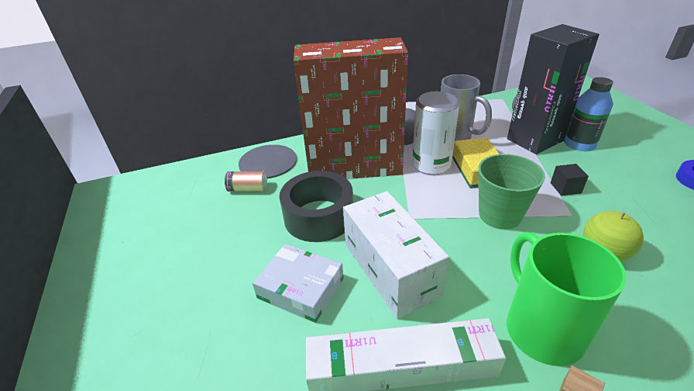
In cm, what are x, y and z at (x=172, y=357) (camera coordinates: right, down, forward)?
(-19.3, 17.8, 45.1)

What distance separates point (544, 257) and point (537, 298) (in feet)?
0.209

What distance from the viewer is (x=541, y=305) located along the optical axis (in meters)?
0.386

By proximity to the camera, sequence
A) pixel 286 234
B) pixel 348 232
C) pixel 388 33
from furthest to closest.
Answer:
pixel 388 33, pixel 286 234, pixel 348 232

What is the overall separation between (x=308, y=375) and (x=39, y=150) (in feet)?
1.776

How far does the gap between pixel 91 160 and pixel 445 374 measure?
255.4 cm

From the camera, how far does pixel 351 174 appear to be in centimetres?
68.3

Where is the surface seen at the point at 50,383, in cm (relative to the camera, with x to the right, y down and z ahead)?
(-31.4, 19.9, 43.4)

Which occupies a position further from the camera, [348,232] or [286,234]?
[286,234]

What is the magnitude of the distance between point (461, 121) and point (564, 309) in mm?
423

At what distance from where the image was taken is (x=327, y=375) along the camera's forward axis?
388mm

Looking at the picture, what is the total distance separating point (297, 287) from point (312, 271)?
0.094ft

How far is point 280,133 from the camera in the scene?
1.158 m

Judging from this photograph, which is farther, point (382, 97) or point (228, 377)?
point (382, 97)

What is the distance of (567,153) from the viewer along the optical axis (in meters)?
0.714

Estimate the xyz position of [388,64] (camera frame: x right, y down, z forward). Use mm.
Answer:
(58, -181, 568)

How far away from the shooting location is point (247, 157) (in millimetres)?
749

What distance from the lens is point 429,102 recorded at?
623 mm

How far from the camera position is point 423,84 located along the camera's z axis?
1.220m

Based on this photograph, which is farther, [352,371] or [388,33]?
[388,33]

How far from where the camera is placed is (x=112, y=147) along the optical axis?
3.357 ft

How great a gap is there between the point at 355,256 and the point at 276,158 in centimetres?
28.1

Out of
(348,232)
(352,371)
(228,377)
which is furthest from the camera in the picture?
(348,232)
